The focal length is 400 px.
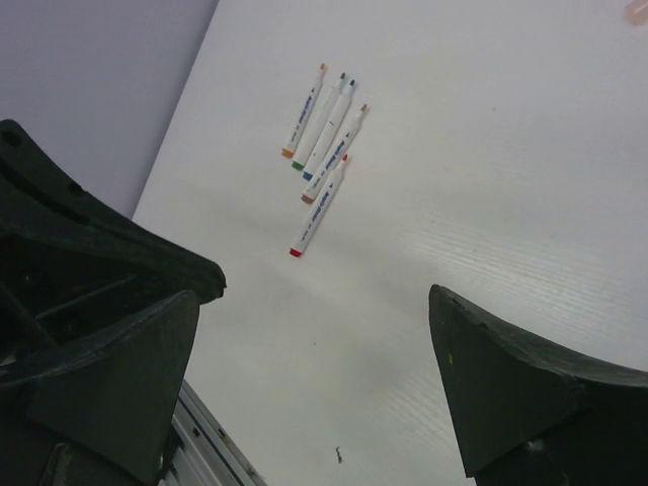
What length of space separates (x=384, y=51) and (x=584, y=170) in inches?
9.12

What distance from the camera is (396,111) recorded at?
365 mm

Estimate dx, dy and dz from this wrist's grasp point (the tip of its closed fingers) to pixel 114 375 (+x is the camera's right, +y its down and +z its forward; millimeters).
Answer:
(-43, 11, -58)

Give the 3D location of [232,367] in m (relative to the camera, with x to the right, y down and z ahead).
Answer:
(-0.100, 0.130, 0.426)

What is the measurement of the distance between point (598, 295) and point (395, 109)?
0.744 ft

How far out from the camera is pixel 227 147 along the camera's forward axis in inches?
21.66

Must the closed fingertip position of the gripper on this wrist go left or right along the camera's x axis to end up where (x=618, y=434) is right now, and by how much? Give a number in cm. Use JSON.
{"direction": "right", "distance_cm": 4.6}

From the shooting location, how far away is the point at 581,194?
245mm

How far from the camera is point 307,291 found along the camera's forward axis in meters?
0.382

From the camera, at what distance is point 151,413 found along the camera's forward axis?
0.109 meters

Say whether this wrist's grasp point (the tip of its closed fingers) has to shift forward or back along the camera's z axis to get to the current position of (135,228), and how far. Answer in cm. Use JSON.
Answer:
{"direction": "forward", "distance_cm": 4.0}

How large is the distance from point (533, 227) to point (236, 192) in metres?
0.354

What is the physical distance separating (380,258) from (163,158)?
509 mm

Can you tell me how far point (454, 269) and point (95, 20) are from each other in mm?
651

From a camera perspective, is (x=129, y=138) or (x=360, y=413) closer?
(x=360, y=413)

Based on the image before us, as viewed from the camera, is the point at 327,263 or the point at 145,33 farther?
the point at 145,33

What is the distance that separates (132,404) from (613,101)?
0.988 feet

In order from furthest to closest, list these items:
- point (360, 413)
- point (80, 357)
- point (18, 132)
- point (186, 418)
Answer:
point (186, 418) > point (360, 413) > point (18, 132) > point (80, 357)

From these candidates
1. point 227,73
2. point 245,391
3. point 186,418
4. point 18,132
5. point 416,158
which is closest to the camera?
point 18,132

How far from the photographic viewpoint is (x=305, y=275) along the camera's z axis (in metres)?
0.390

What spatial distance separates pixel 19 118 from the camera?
0.579 m

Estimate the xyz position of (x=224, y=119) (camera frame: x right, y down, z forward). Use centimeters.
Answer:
(-14.7, -18.2, 57.7)

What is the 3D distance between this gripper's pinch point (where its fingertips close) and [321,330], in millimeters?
216

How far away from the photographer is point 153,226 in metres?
0.649

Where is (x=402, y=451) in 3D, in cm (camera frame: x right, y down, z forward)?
(5.4, 14.5, 28.0)

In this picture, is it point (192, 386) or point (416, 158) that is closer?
point (416, 158)

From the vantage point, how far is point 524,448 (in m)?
0.078
